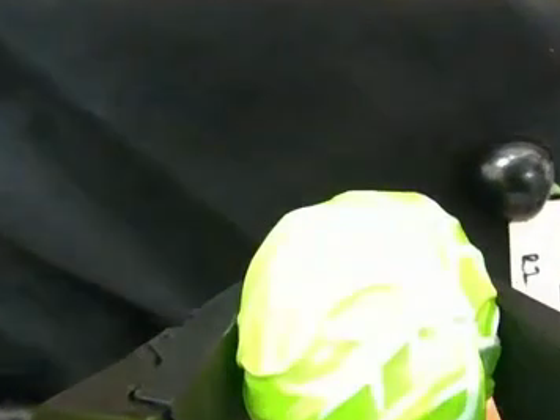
Q: In the actual world, the point at x=469, y=120 is how far from the point at x=287, y=60?
[A] 0.190 m
[B] 0.102 m
[C] 0.030 m
[D] 0.055 m
A: [D] 0.055 m
Q: Distance from the point at x=230, y=88 to the lime-green leafy toy cabbage ball at x=367, y=343?
[A] 0.183 m
[B] 0.130 m
[C] 0.258 m
[D] 0.092 m
A: [D] 0.092 m
Q: Let me check the distance from the point at x=277, y=334 to the point at x=299, y=65.
[A] 0.090 m
[B] 0.054 m
A: [A] 0.090 m
Q: Is it the point at x=501, y=258 or the lime-green leafy toy cabbage ball at x=367, y=343 that's closer to the camera?
[A] the point at x=501, y=258
[B] the lime-green leafy toy cabbage ball at x=367, y=343
A: [B] the lime-green leafy toy cabbage ball at x=367, y=343
Q: What is the depth value of the point at x=452, y=359?
[A] 0.148 m
[B] 0.070 m
A: [B] 0.070 m
Q: please estimate depth for the point at x=230, y=88
[A] 0.142 m
[B] 0.666 m
[C] 1.445 m
[D] 0.307 m
A: [A] 0.142 m
